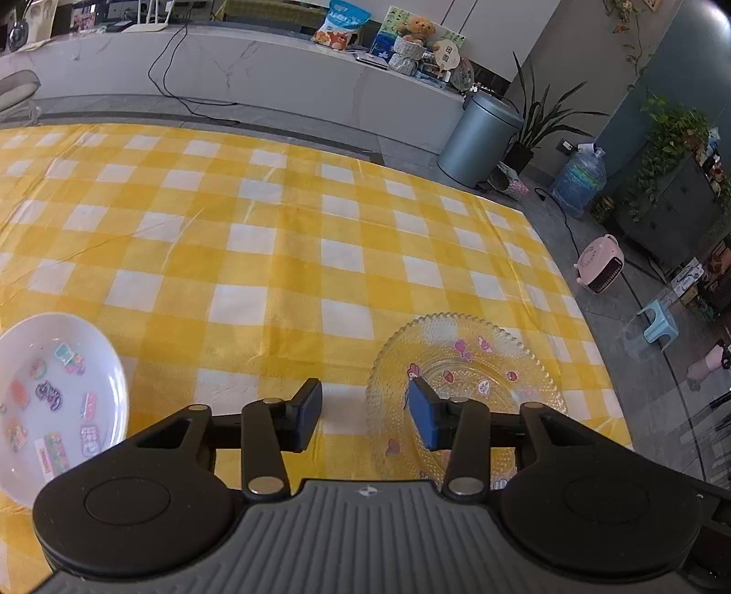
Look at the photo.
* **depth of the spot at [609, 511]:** 4 centimeters
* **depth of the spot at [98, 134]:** 22 centimeters
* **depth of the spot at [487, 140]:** 121 centimeters
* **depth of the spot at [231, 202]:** 23 centimeters
